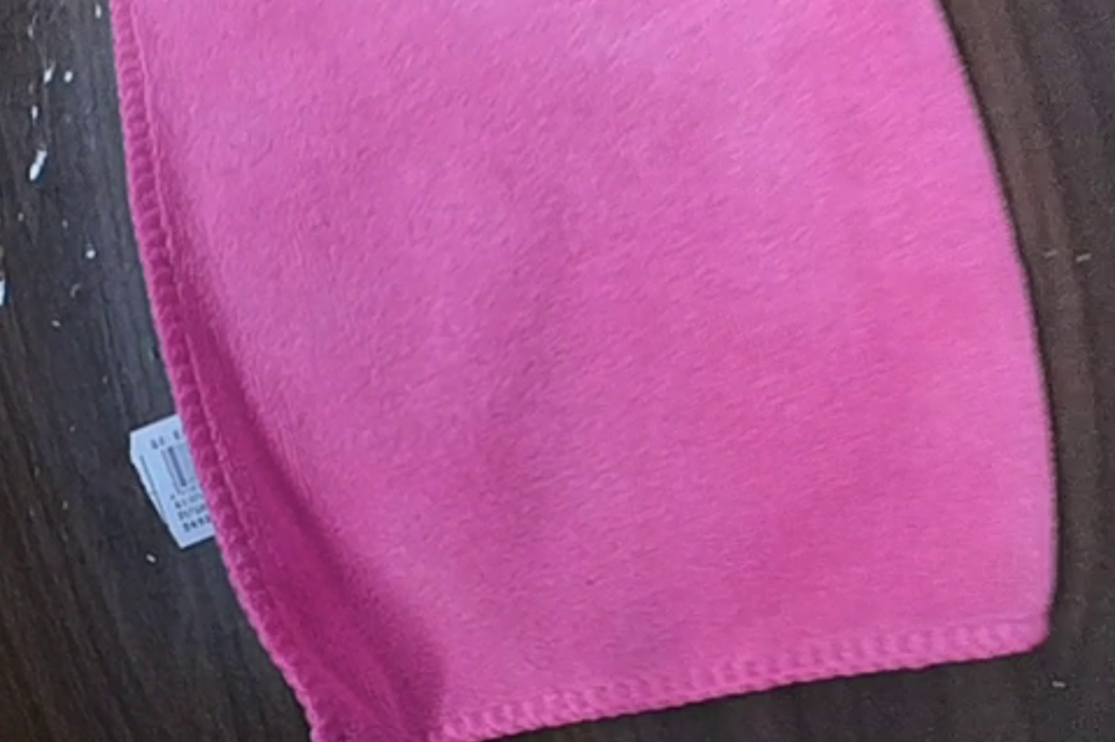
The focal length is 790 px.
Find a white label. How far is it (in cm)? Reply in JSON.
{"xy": [159, 445], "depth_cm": 16.3}
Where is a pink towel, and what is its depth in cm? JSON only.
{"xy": [585, 275], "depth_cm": 13.1}
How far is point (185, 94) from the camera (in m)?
0.146
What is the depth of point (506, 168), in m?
0.131
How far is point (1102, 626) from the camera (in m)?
0.113
